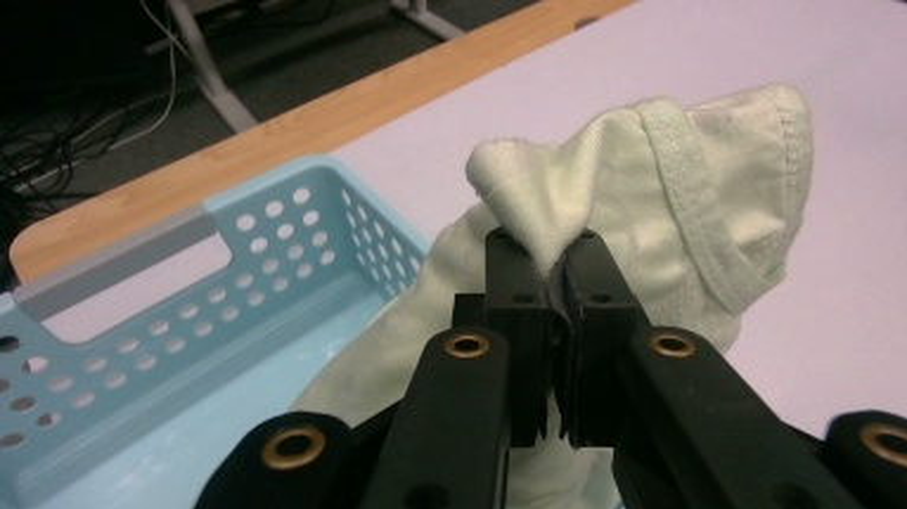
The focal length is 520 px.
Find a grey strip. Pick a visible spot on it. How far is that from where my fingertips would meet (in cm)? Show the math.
Where the fingertips would meet: pixel (548, 293), depth ≈ 11.2 cm
Grey strip: pixel (117, 261), depth ≈ 22.5 cm
Forward = object depth − fingertip depth = 22.5 − 11.2 = 11.3 cm
Right of the fingertips ≈ -18.0 cm
Down from the fingertips ≈ -1.2 cm
Straight-line distance = √(forward² + right² + down²) = √(11.3² + (-18.0)² + (-1.2)²) = 21.3 cm
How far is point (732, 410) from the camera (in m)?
0.06
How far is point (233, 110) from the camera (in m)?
1.53
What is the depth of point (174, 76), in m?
1.60
